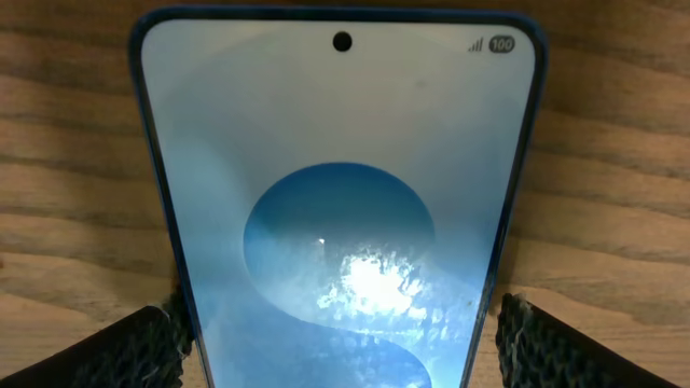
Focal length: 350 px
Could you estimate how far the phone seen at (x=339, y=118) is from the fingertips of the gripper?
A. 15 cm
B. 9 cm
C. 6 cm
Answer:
C
